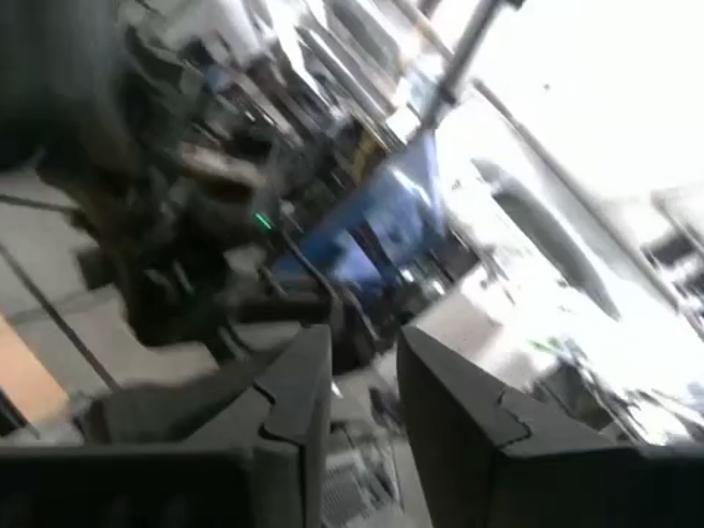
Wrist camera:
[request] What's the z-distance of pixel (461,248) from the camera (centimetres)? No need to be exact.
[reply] The camera is 464cm from pixel (461,248).
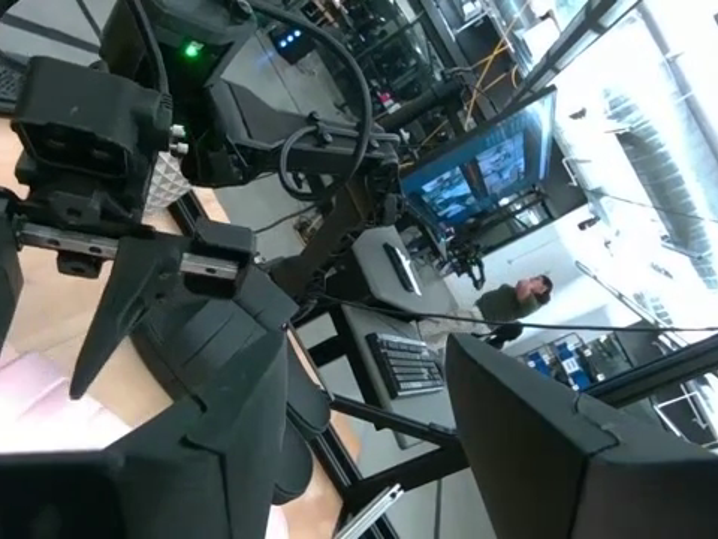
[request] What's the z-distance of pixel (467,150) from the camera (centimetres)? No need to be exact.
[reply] The camera is 114cm from pixel (467,150).
